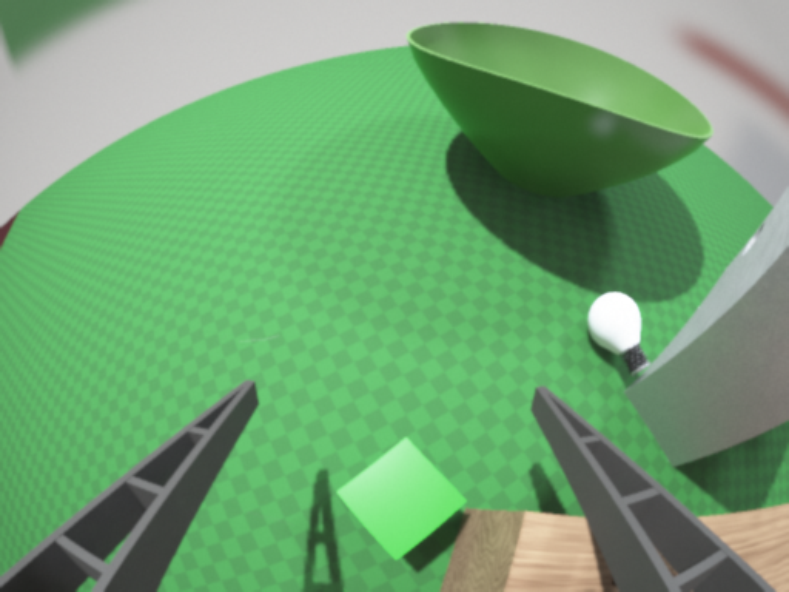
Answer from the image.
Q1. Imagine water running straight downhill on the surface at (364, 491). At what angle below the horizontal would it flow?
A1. 0°

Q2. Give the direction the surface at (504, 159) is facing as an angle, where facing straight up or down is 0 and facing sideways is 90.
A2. 50°

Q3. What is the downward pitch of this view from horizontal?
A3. 55°

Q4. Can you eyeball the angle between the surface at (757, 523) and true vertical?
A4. 90°

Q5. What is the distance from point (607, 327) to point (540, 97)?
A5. 4.7 inches

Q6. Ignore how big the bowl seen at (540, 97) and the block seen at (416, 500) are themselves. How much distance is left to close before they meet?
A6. 6.2 inches

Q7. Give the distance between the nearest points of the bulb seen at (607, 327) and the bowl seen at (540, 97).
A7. 2.8 inches

